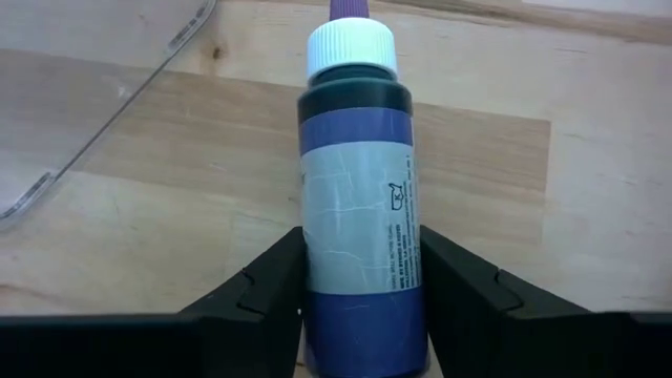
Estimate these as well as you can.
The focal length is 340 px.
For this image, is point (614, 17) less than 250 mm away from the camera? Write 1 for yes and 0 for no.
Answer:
1
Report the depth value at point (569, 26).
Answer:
134 mm.
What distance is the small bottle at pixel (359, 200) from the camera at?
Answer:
86 mm.
